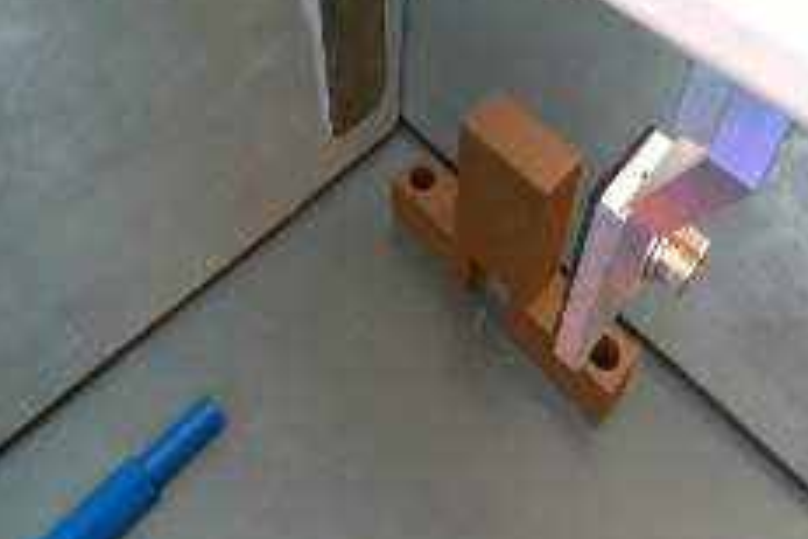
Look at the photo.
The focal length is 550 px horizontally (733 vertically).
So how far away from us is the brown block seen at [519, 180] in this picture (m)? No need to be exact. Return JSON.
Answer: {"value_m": 0.28}
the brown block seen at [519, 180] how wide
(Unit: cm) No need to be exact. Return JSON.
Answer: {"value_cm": 6}
